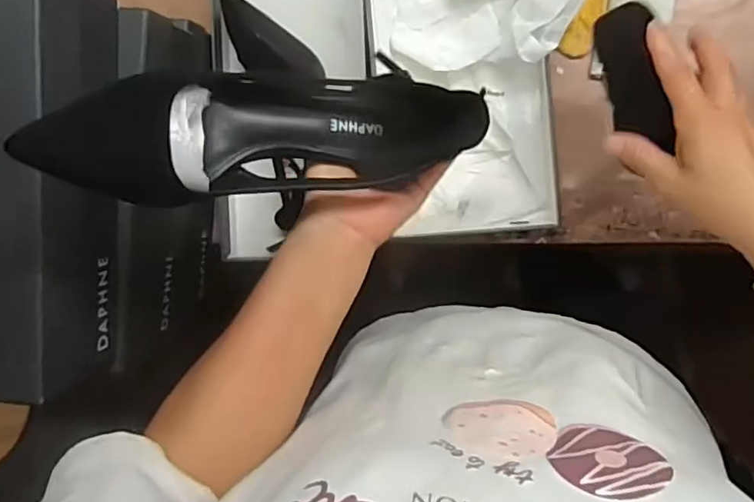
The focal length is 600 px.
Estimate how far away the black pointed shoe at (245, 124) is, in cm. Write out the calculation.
Opposite edges: (4, 142), (485, 136)
True span across the line of sight ≈ 27.7 cm
Span in the image = √((485 - 4)² + (142 - 136)²) = 481 px
Depth = focal length · true span / span in the image = 600 · 27.7 / 481 = 34.6 cm
